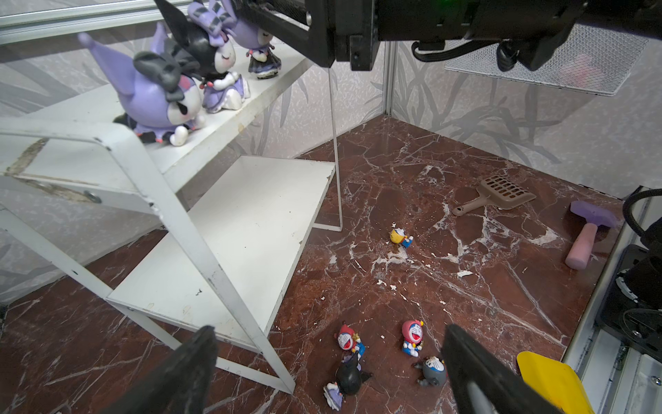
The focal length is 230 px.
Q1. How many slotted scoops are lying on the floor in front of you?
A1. There is one slotted scoop on the floor.

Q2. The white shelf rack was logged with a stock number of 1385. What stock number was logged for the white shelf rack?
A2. 1385

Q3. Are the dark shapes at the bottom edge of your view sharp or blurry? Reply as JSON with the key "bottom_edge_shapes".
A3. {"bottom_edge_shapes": "blurry"}

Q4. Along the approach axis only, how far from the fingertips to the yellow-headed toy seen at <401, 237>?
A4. Approximately 12.9 inches.

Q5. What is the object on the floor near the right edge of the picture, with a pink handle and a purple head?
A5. A toy-like hammer or mallet

